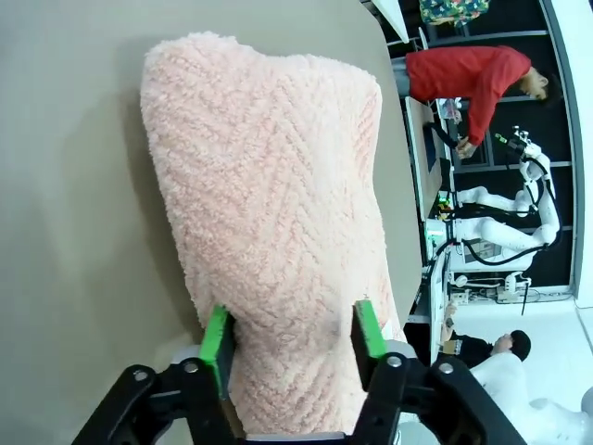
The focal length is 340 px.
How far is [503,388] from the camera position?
540 millimetres

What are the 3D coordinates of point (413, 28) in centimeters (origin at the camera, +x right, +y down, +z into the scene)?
(98.7, -166.4, 234.3)

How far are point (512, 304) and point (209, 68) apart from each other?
15.583 feet

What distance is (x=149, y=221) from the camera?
0.480 feet

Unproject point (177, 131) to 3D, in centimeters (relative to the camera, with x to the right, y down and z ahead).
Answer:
(-4.4, -3.6, 11.7)

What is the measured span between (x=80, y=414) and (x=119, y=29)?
175 millimetres

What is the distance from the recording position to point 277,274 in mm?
133

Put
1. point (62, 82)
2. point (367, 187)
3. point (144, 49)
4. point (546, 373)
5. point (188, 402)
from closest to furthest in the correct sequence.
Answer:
point (188, 402) < point (62, 82) < point (144, 49) < point (367, 187) < point (546, 373)

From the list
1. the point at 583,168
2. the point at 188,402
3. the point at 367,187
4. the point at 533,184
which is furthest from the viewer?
the point at 583,168

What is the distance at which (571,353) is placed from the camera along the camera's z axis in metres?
2.54

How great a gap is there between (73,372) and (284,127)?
133 millimetres

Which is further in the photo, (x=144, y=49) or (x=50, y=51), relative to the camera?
(x=144, y=49)

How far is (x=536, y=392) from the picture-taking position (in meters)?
2.32

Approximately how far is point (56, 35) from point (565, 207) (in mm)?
4810

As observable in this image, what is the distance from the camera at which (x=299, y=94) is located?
13.9cm

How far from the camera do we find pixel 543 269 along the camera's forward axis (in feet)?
12.08

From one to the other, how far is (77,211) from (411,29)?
116.63 inches

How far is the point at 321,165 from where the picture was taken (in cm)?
14.6

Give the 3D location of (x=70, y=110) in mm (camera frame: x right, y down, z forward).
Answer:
(-92, -48, 111)

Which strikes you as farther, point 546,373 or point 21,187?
point 546,373

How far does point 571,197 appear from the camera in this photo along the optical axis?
3.24 metres

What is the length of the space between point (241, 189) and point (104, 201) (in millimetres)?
60

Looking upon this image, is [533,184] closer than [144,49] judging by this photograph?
No
